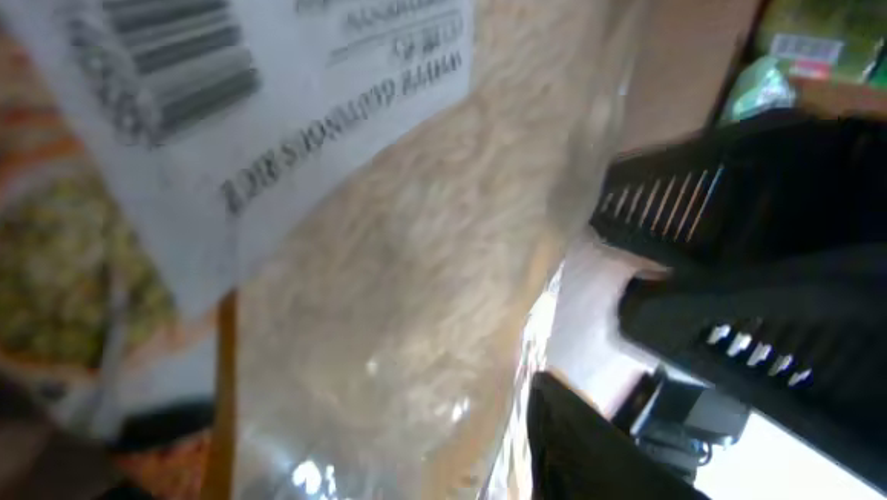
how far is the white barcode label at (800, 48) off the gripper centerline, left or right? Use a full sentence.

Relative to the jaws, the side-to-side position of the white barcode label at (800, 48) is 230 millimetres right.

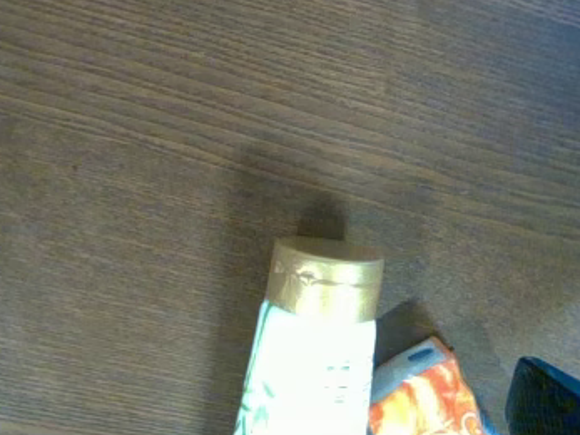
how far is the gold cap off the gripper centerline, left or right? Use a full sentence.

Relative to the jaws, the side-to-side position of the gold cap is 33 millimetres right.

